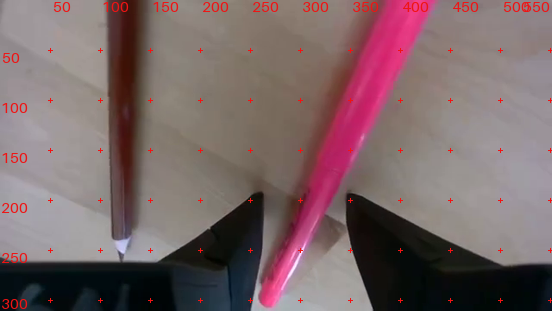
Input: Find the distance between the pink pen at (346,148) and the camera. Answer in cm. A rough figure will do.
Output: 8
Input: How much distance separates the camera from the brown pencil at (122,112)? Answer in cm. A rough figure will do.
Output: 9
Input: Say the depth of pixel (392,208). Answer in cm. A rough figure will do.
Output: 10
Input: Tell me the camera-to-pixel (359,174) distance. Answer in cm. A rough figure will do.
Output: 9
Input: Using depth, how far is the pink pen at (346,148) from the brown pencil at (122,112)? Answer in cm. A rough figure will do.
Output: 7
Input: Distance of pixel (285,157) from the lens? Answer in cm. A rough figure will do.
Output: 9
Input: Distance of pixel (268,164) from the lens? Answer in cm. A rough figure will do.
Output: 10
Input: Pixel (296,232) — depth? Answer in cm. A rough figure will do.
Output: 10
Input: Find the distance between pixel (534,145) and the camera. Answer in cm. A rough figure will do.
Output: 8
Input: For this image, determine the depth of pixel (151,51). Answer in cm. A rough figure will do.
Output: 8
